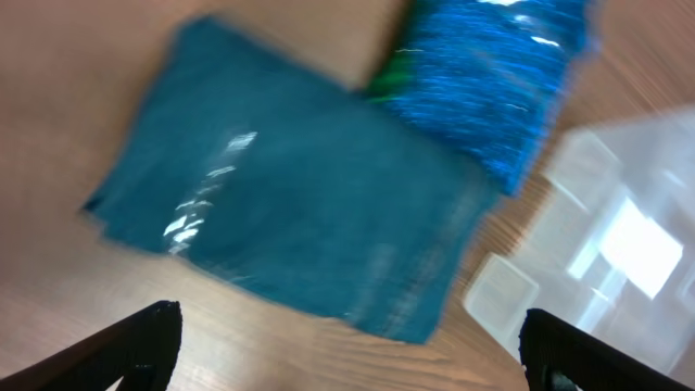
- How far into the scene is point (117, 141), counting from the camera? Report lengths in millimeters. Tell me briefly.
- The camera sees point (117, 141) at a depth of 280 mm.
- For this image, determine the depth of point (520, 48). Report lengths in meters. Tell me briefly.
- Relative to the camera, point (520, 48) sits at a depth of 0.313 m.
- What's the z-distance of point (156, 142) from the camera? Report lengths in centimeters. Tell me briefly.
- The range from the camera to point (156, 142) is 27.9 cm.
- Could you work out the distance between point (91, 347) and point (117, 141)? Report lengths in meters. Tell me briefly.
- The estimated distance from point (117, 141) to point (91, 347) is 0.264 m.
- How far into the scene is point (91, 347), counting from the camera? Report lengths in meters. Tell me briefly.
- Along the camera's viewing axis, point (91, 347) is 0.066 m out.
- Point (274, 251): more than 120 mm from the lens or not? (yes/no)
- Yes.
